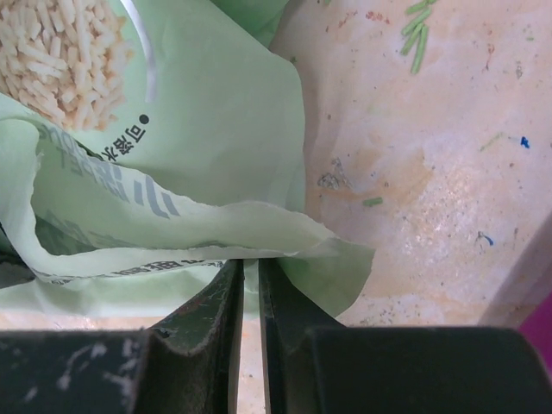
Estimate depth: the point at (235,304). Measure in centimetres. Somewhere near 11.5 centimetres.
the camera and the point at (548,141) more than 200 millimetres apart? Nope
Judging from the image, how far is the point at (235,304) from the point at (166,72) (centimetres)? Roughly 7.1 centimetres.
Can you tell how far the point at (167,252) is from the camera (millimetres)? About 130 millimetres from the camera.
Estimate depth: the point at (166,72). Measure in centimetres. The depth is 10.4 centimetres.
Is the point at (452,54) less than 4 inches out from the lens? Nope
